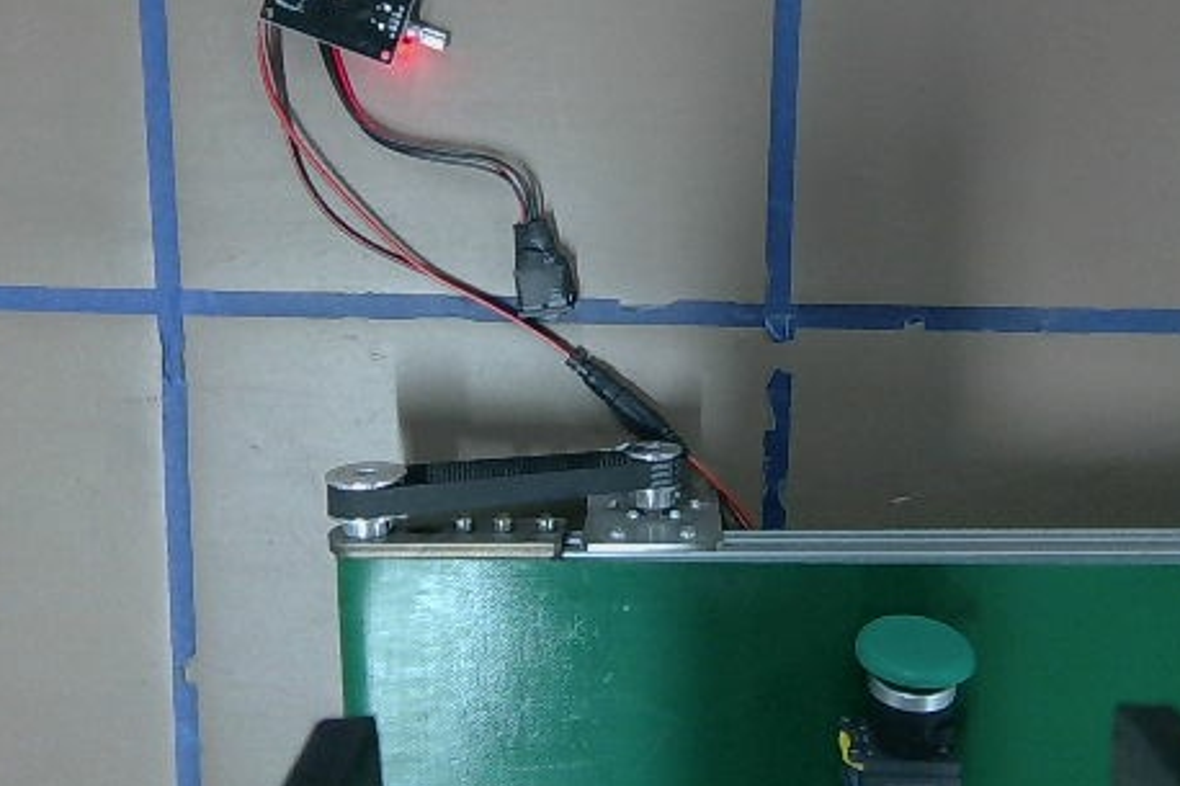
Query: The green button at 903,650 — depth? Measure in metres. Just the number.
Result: 0.403
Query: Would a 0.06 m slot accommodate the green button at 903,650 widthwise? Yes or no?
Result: Yes
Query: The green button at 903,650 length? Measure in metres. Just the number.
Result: 0.040
